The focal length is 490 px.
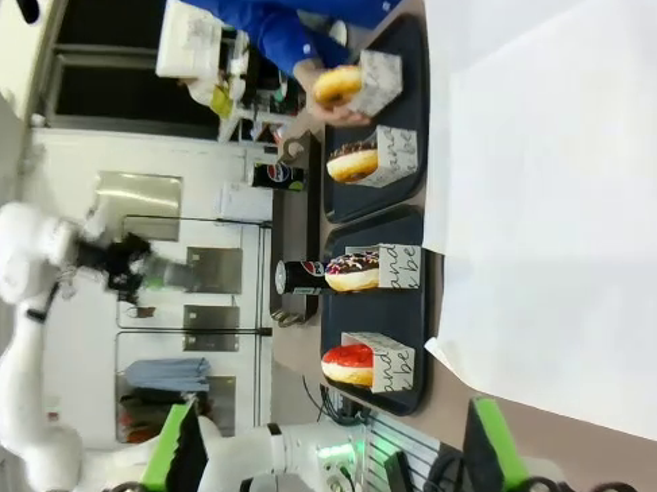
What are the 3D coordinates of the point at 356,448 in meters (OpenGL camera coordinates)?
(0.065, -0.451, -1.025)

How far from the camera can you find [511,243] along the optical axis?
0.410m

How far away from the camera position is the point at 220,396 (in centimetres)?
421.6

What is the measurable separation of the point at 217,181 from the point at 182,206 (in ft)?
1.314

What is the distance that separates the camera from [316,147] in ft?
3.118

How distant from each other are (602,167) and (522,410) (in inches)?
8.65

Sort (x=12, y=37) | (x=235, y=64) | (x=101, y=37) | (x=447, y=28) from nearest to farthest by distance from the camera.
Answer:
(x=447, y=28)
(x=235, y=64)
(x=12, y=37)
(x=101, y=37)

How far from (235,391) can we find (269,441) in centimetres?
335.5

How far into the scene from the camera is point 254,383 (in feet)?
14.151

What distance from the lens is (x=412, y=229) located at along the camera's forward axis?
0.607 m

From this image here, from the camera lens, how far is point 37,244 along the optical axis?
76.6 cm

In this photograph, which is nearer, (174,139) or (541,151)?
(541,151)

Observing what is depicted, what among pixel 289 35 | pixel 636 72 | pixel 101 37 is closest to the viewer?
pixel 636 72

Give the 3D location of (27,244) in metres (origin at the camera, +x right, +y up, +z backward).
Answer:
(-0.538, 0.009, -0.761)

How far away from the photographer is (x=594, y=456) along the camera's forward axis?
1.025 feet

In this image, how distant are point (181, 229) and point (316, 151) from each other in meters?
3.568

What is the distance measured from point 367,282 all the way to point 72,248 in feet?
1.764

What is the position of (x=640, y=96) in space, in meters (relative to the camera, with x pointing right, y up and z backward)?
(0.220, 0.109, -0.286)

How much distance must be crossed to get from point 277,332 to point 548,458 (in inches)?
33.22

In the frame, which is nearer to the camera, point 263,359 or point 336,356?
point 336,356

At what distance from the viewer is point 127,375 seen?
13.036 ft

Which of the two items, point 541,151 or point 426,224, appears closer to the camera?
point 541,151

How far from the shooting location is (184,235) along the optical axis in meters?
4.273
